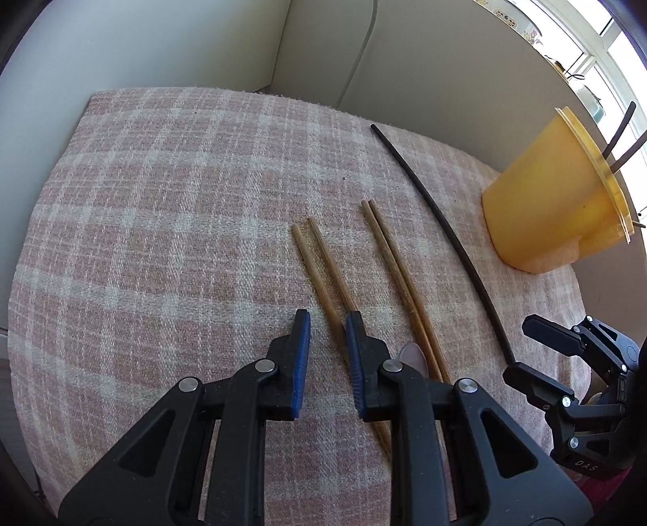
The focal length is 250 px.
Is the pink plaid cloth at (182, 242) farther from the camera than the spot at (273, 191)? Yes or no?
no
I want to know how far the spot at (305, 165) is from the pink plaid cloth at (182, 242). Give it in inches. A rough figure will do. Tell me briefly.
Just about 3 in.
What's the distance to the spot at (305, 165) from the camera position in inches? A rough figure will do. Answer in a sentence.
The spot at (305, 165) sits about 5 in away.
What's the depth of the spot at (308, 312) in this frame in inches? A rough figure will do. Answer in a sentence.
Its depth is about 4 in.
